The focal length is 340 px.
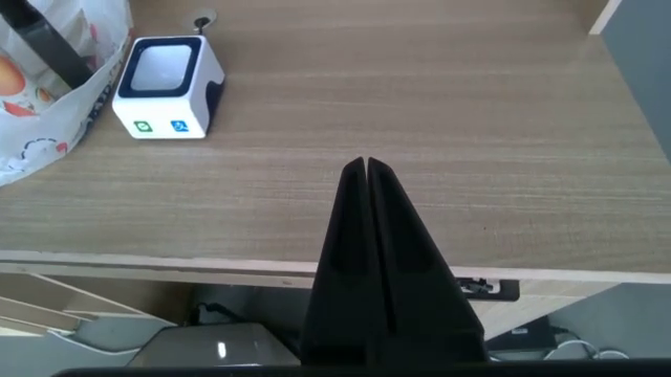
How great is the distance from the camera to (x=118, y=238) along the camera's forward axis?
1.134ft

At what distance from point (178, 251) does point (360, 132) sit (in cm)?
23.5

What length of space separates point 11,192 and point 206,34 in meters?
0.326

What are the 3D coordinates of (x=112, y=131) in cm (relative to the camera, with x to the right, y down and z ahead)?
(-27.8, -6.9, 42.3)

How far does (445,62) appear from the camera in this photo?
1.526 ft

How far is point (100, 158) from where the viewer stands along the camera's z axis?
1.318ft

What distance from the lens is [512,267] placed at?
12.74 inches

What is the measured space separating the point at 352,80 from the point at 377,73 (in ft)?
0.117

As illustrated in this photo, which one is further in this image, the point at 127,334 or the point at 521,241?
the point at 127,334

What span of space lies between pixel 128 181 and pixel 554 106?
1.681 ft

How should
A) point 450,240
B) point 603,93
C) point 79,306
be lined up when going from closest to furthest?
point 450,240 → point 603,93 → point 79,306

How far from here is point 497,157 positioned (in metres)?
0.383

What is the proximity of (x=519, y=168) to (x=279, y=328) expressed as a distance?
0.769m

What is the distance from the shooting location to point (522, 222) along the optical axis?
1.135ft

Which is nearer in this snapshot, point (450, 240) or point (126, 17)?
point (450, 240)

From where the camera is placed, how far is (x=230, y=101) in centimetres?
44.1

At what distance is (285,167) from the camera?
1.252ft

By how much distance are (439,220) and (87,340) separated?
106.9cm

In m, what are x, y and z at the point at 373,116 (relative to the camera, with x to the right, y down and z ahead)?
(0.047, -0.086, 0.417)

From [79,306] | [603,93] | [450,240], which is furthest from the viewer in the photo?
[79,306]

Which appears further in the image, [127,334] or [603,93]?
[127,334]

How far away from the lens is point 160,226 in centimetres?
35.0

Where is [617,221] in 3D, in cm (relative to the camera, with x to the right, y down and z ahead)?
(28.6, 3.5, 34.4)
